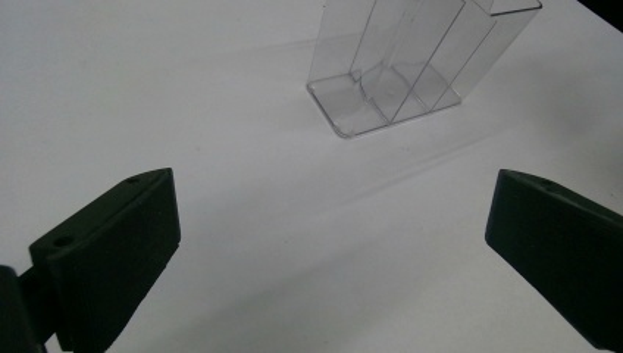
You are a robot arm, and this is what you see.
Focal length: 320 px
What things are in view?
A clear plastic container with dividers on a white surface, two dark gripper fingers, and a bit of something black in the top right corner.
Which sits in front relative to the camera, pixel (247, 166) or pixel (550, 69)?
Going with pixel (247, 166).
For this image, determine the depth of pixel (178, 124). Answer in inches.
7.9 in, roughly.
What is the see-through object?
A plastic container with compartments
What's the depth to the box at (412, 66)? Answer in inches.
Looks like 7.2 in.
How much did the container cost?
The photo shows a container, but I can't tell its price from it.
